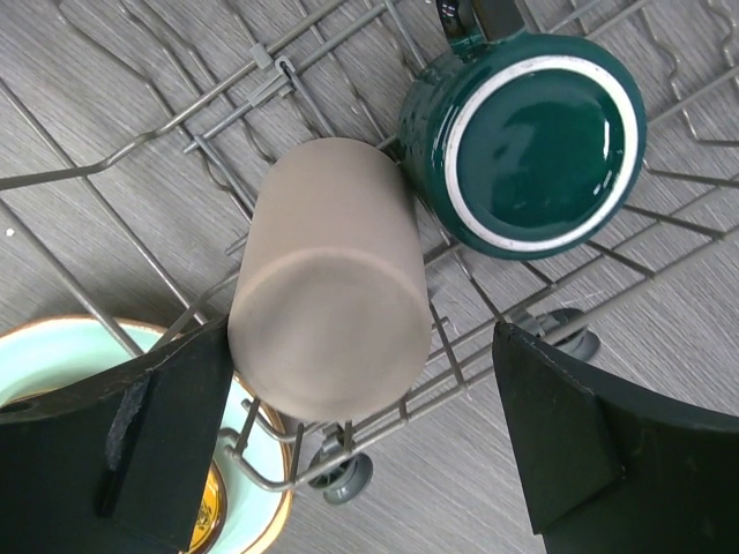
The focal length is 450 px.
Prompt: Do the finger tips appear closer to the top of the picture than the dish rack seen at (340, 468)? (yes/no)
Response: yes

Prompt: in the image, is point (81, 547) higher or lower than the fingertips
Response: lower

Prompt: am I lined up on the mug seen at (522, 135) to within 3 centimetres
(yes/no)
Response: no

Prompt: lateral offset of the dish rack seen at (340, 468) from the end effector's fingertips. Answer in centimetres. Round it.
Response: 1 centimetre to the left

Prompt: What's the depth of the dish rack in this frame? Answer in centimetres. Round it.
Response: 21 centimetres

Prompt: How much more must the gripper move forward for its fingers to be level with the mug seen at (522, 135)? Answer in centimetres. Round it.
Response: 6 centimetres

